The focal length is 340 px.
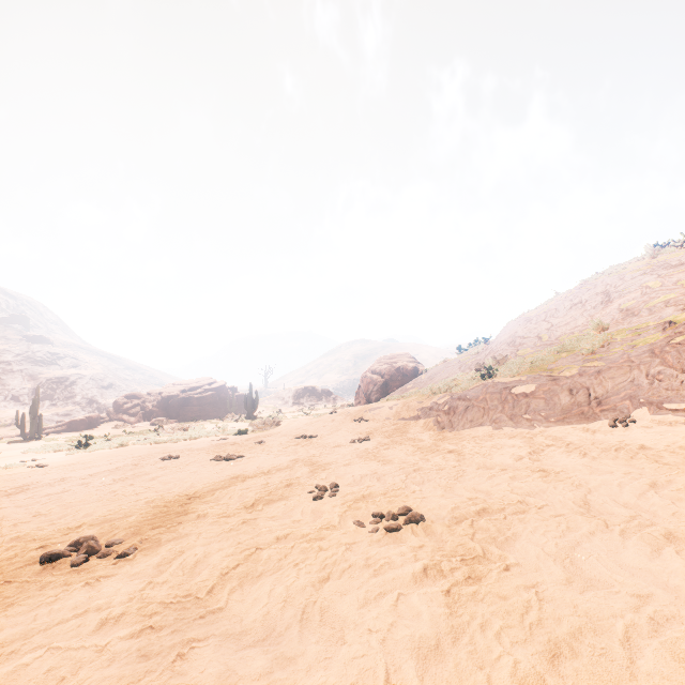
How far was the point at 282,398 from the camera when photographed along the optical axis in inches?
1965

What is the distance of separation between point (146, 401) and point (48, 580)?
39.2 m

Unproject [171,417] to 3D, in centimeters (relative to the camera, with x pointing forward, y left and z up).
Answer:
(3556, 1773, -783)

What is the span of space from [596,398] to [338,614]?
716 cm

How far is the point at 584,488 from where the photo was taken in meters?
3.87

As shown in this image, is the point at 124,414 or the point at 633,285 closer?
the point at 633,285

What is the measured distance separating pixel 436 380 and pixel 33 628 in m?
14.8

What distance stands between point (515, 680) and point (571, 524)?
198cm

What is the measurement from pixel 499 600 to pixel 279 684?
1288 millimetres

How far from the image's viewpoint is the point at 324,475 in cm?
541

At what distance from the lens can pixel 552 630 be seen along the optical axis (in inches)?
68.5

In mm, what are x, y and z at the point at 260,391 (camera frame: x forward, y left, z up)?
(77688, 18572, -11046)

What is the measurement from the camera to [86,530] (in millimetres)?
3850

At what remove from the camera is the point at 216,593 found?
234 centimetres

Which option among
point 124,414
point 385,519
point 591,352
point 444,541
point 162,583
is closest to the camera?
point 162,583

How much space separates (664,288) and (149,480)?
13732 mm

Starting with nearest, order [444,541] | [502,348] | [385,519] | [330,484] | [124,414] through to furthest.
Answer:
[444,541], [385,519], [330,484], [502,348], [124,414]

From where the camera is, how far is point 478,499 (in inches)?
152

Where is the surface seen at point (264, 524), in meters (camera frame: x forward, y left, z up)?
(3.55, 0.80, -1.89)

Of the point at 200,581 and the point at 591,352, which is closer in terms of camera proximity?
the point at 200,581

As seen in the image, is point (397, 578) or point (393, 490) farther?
point (393, 490)

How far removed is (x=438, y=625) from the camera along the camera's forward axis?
1849mm

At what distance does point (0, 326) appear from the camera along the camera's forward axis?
238 ft
